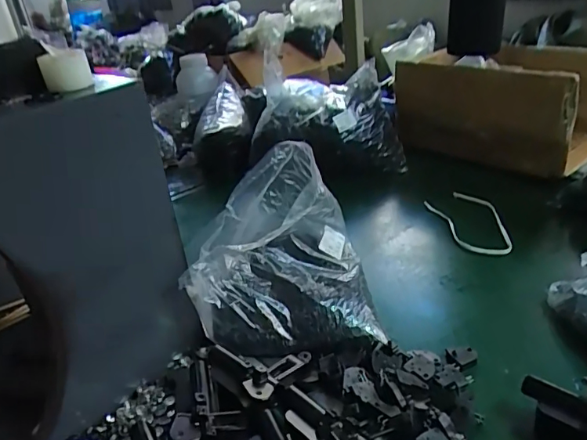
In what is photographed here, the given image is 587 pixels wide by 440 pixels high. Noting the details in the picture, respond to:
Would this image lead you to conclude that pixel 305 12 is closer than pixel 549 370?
No

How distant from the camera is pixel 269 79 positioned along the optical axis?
3.034 ft

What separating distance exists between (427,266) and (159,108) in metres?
0.970

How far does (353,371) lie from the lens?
0.441 metres

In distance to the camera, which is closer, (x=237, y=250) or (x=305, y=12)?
(x=237, y=250)

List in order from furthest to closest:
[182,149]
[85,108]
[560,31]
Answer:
[560,31] > [182,149] > [85,108]

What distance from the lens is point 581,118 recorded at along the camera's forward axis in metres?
0.943

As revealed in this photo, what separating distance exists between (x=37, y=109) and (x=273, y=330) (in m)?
0.291

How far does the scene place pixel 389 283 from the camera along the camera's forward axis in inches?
23.83

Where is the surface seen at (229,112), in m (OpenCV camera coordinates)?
(-0.138, -0.231, 1.031)

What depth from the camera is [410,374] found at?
1.445 feet

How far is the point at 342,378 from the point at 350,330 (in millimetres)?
68

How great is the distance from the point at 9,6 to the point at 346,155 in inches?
22.91

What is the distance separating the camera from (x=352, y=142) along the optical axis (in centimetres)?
86.9

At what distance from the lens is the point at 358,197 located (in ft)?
3.089

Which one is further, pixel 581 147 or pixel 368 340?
pixel 581 147

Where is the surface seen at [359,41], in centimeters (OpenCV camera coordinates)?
(15.2, -41.3, 111.7)

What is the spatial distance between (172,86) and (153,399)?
3.725ft

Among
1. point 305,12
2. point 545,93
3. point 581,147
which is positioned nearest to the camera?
point 545,93

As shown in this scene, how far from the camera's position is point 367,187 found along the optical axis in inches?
36.58

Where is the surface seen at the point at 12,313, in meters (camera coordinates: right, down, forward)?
(-0.340, 0.113, 0.581)

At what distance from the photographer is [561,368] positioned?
471 millimetres

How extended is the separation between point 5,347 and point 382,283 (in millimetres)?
436
